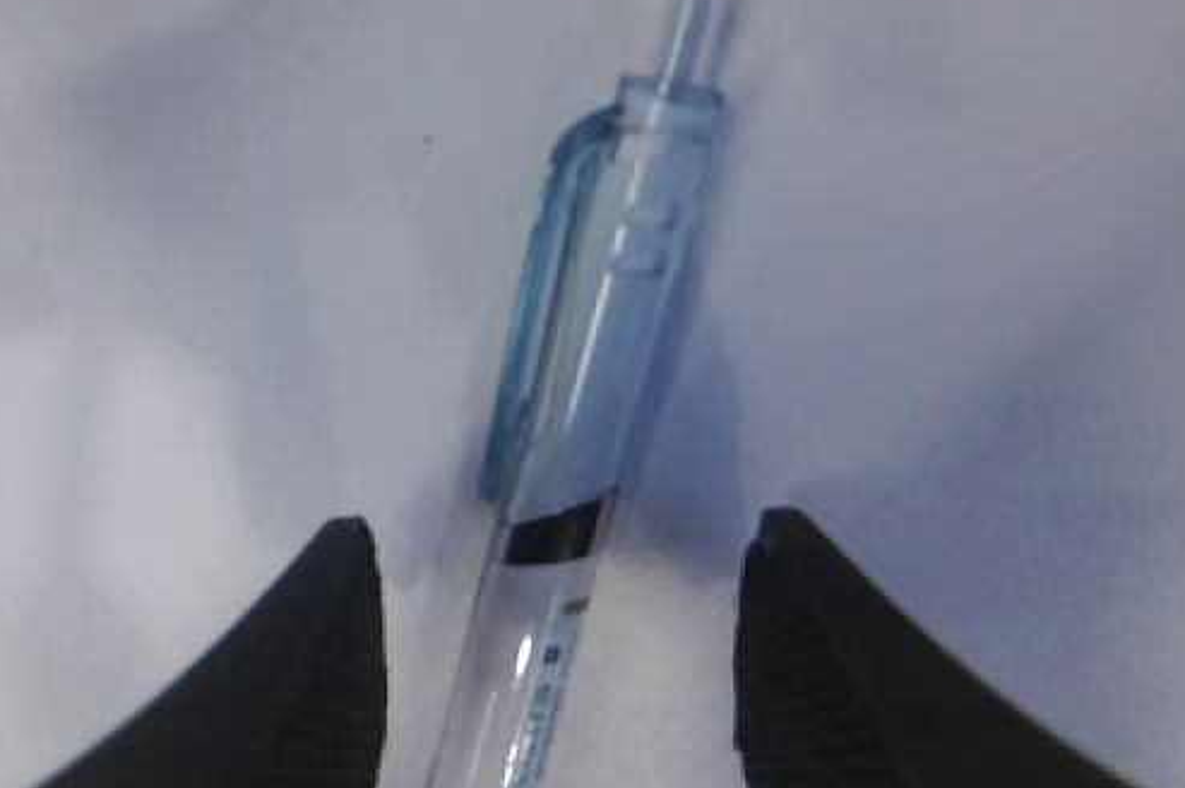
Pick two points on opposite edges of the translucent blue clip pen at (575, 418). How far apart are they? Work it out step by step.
Actual span ≈ 1.5 cm
Edge pixels: (499, 399), (634, 434)
Apparent span = √((634 - 499)² + (434 - 399)²) = 139 px
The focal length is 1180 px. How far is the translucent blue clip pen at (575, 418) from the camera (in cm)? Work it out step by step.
Depth = focal length · actual span / apparent span = 1180 · 1.5 / 139 = 12.7 cm
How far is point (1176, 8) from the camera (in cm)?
11.7
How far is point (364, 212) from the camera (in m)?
0.132
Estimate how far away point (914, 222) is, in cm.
12.4
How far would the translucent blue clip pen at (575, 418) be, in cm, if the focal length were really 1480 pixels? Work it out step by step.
Depth = focal length · actual span / apparent span = 1480 · 1.5 / 139 = 16.0 cm
